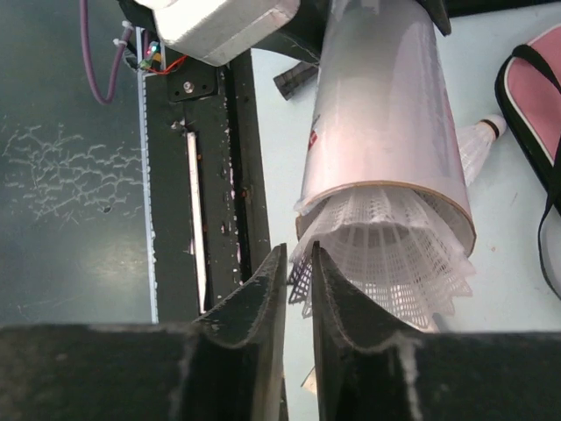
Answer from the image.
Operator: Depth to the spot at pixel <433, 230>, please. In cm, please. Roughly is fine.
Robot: Roughly 13 cm.
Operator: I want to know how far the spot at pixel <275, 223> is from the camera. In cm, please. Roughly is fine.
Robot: Roughly 46 cm.
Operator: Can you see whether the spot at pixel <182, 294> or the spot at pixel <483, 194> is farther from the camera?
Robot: The spot at pixel <182, 294>.
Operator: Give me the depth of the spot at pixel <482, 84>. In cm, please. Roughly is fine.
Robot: Roughly 41 cm.
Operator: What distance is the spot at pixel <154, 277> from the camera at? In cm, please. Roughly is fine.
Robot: Roughly 50 cm.
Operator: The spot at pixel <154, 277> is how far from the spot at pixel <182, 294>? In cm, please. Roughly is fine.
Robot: Roughly 5 cm.
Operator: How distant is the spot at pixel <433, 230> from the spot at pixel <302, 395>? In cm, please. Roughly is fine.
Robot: Roughly 37 cm.
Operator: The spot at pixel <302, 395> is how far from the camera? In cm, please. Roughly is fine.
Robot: Roughly 43 cm.
